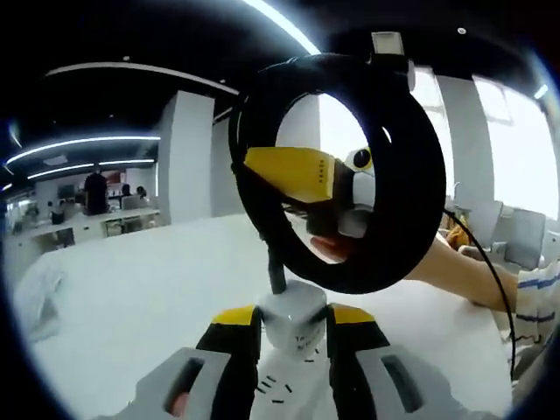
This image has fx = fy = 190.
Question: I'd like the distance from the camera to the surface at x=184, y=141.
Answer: 2175 mm.

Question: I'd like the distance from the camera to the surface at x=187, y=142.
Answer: 2221 mm.

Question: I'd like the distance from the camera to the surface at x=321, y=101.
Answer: 2212 mm.

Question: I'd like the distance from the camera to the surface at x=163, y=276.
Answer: 292 mm.

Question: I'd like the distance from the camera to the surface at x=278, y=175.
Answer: 91 mm.

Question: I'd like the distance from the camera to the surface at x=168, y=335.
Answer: 149 mm.

